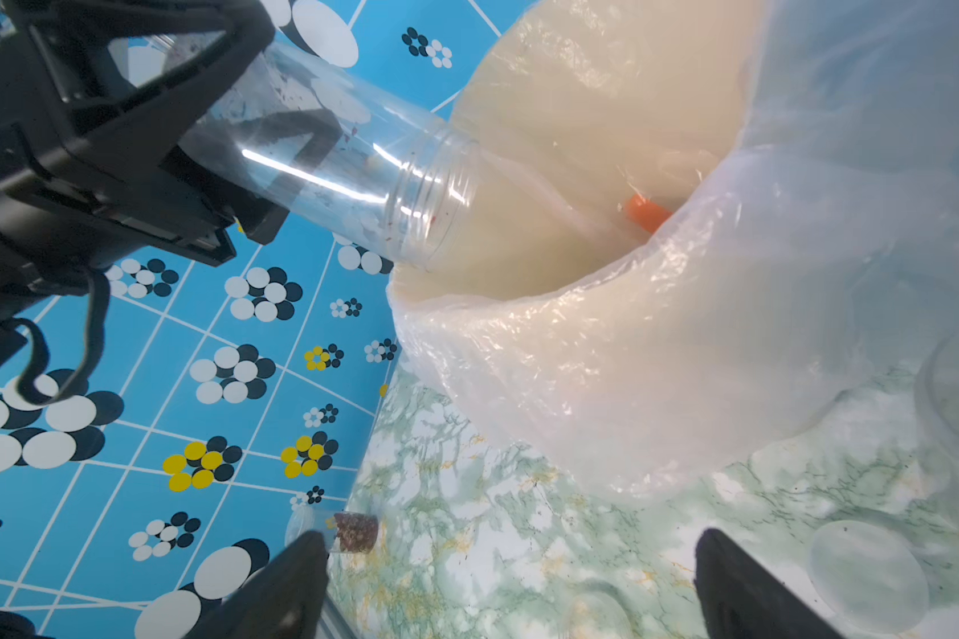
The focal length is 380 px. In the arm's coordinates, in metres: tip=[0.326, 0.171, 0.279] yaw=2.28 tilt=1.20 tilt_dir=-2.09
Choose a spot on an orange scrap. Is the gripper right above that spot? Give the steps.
Orange scrap: at (649, 212)
Where the gripper would land: (760, 596)
Gap right in the picture ≈ 0.026 m (measured parallel to the ground, though from here the point appears left of the landing spot)
Gap up in the picture ≈ 0.252 m
Picture right, in the arm's axes = (cos(yaw), sin(yaw)) = (cos(2.28), sin(2.28)) = (-0.651, 0.759)
Picture up, in the arm's axes = (-sin(yaw), cos(yaw)) = (-0.759, -0.651)
Move = gap right × picture right + gap up × picture up = 0.026 × (-0.651, 0.759) + 0.252 × (-0.759, -0.651) = (-0.208, -0.144) m
New position = tip + move = (0.326, 0.171) + (-0.208, -0.144) = (0.118, 0.027) m
Distance to move = √((-0.208)² + (-0.144)²) = 0.253 m
Lined up (within 0.02 m)? 0.253 ≥ 0.02, so no
